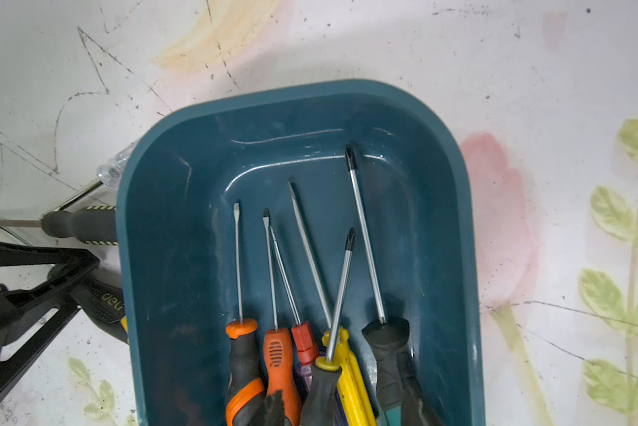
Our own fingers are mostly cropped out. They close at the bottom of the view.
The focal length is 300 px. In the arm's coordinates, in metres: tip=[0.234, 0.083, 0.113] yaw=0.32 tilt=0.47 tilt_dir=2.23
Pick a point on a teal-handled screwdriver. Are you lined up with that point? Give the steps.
Teal-handled screwdriver: at (386, 331)
Spot straight below the gripper: (364, 331)
Error right in the image ≈ 0.012 m
Error up in the image ≈ 0.001 m
Image right, in the arm's axes = (cos(yaw), sin(yaw)) = (cos(0.32), sin(0.32)) = (0.949, 0.315)
Image up, in the arm's axes = (-sin(yaw), cos(yaw)) = (-0.315, 0.949)
Move = error right × image right + error up × image up = 0.012 × (0.949, 0.315) + 0.001 × (-0.315, 0.949) = (0.011, 0.005) m
New position = tip + move = (0.234, 0.083) + (0.011, 0.005) = (0.245, 0.088) m
Distance to move = √(0.011² + 0.005²) = 0.012 m
Lined up (within 0.02 m)? 0.012 < 0.02, so yes
